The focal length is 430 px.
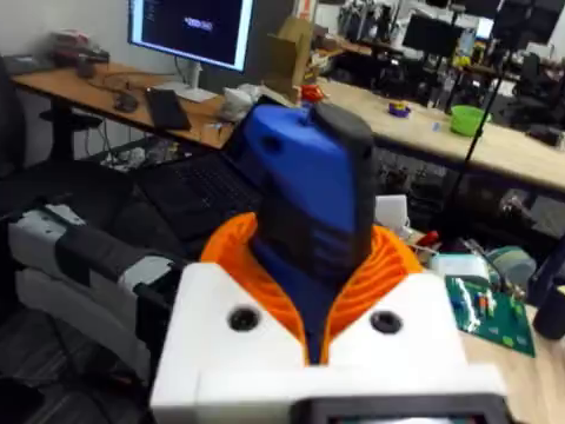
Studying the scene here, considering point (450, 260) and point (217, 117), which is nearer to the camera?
point (450, 260)

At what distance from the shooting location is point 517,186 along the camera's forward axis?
6.687 ft

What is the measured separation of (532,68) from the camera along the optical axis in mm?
6039

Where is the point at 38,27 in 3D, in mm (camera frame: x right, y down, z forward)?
(-1231, -932, 2211)

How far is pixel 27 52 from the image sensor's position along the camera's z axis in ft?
7.19

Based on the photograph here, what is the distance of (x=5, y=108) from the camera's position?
1793 millimetres

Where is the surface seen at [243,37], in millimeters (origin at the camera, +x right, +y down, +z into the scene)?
(-167, -746, 1832)

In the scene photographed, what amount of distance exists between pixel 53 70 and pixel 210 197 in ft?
4.89

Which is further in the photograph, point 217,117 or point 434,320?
point 217,117

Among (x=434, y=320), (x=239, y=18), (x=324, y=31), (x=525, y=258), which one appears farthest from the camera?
(x=324, y=31)

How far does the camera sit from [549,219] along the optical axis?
3408mm

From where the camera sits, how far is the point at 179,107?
6.006 feet

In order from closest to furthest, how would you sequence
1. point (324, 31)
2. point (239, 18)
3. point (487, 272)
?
point (487, 272), point (239, 18), point (324, 31)

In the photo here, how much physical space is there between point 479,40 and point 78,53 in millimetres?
4845

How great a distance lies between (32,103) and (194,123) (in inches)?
44.86

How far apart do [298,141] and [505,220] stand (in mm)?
2369

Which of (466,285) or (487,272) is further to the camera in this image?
(487,272)

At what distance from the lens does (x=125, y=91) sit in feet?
6.37

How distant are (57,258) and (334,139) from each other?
423 mm

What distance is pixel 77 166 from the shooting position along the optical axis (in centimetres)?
194.4

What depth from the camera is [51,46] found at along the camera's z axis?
2290 millimetres

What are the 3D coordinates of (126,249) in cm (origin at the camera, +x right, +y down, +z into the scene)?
(-16.5, 3.9, 46.6)

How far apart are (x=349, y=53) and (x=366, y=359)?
16.207ft
